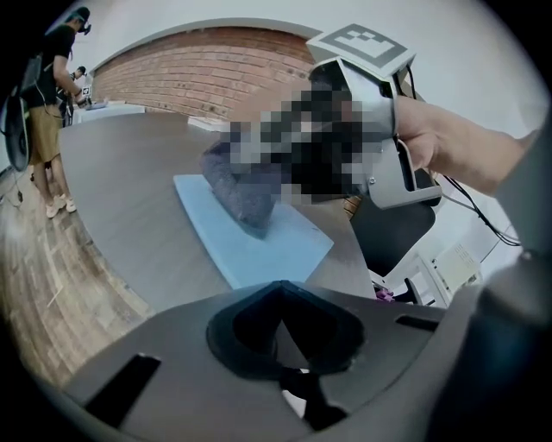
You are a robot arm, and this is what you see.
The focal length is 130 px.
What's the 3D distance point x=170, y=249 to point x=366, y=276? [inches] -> Somewhere around 10.8in.
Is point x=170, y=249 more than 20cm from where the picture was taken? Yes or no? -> no
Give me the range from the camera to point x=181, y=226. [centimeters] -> 12.0cm, roughly.
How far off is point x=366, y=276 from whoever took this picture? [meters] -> Looks like 0.188m.
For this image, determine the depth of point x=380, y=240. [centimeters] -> About 62.6cm from the camera.
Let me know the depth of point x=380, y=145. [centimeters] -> Roughly 8.4cm.
